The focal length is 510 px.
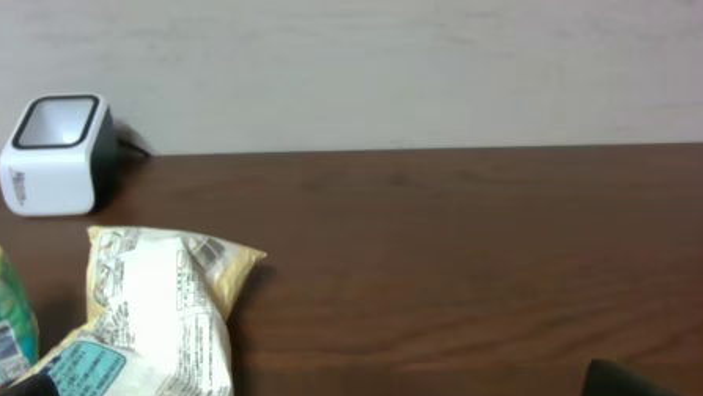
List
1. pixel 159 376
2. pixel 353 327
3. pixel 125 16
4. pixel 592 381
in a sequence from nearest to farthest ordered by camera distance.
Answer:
pixel 592 381 < pixel 159 376 < pixel 353 327 < pixel 125 16

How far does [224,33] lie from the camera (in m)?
0.547

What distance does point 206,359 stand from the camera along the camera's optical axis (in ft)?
0.860

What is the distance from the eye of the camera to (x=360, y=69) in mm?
576

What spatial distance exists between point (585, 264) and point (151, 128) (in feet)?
1.553

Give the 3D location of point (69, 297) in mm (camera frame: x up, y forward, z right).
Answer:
(-75, 365, -213)

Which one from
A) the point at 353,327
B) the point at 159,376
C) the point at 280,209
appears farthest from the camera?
the point at 280,209

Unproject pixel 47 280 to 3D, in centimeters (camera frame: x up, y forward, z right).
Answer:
(-6.6, 38.4, -24.2)

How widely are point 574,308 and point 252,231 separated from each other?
264mm

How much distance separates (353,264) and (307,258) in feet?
0.124

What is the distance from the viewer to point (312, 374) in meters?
0.305

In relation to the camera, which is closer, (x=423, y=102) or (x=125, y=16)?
(x=125, y=16)

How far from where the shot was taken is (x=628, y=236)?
45.1cm

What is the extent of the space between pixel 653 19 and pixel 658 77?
2.61 inches

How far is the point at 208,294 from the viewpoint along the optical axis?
29.5 centimetres

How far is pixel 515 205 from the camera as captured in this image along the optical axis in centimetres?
49.7

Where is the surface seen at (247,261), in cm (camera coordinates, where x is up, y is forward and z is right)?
(-4.5, 35.3, -7.4)

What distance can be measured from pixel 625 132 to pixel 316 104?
36.7 cm

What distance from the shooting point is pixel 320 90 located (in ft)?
1.916

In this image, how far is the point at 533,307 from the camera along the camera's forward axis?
0.366 m

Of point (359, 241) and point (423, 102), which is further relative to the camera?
point (423, 102)

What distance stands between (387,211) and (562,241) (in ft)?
0.498

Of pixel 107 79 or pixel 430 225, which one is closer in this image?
pixel 430 225
